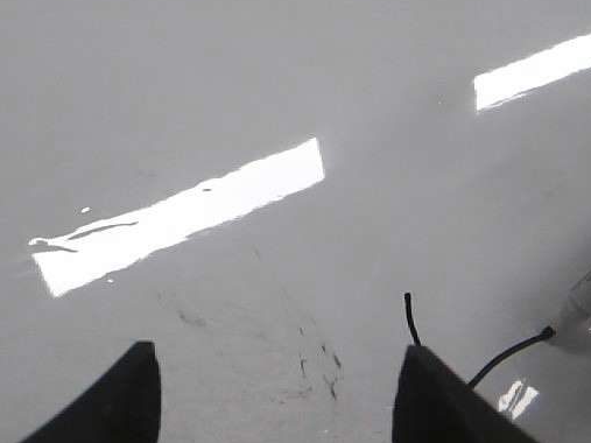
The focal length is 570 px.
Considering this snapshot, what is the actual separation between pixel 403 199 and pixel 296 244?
63 mm

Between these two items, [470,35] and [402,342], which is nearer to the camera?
[402,342]

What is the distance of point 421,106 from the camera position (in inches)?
12.50

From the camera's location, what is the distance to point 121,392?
8.9cm

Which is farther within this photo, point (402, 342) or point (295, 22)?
point (295, 22)

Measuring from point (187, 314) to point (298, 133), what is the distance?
10.8 cm

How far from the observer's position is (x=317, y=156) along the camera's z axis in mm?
284

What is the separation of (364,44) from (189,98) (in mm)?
110

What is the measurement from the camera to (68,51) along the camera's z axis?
270mm

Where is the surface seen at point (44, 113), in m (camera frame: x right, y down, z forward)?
(-0.111, -0.048, 0.254)

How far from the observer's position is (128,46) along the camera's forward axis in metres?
0.28

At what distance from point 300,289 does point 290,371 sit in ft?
0.12

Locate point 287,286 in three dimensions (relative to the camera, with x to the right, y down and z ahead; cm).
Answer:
(-0.4, 2.8, 25.1)

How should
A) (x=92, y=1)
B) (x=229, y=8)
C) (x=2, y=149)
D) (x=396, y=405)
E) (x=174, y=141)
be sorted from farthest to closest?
(x=229, y=8)
(x=92, y=1)
(x=174, y=141)
(x=2, y=149)
(x=396, y=405)

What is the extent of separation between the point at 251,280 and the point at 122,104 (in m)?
0.10

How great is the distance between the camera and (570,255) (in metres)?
0.30

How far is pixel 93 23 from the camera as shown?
0.28m

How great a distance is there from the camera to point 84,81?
0.27 meters

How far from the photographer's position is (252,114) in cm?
28.4

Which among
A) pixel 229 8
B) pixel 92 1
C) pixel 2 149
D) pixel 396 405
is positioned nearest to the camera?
pixel 396 405

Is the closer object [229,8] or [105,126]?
[105,126]

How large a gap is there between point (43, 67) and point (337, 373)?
0.19 m

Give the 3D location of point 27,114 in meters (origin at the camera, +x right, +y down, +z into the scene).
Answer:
(-0.118, -0.047, 0.251)
